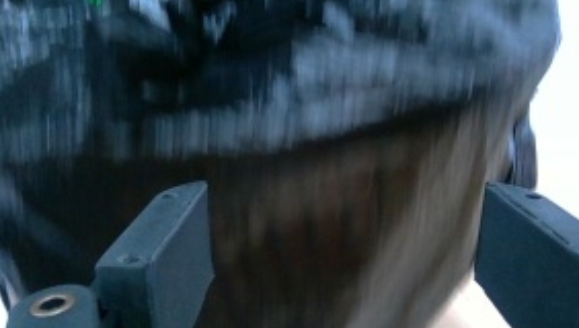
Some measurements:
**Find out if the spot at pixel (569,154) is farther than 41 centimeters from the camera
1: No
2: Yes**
2

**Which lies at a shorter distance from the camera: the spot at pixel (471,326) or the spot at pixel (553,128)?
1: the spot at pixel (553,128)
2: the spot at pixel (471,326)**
2

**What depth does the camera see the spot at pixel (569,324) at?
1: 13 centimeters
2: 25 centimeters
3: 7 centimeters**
3

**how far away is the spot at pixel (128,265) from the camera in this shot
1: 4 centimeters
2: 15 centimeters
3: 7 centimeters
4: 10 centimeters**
3

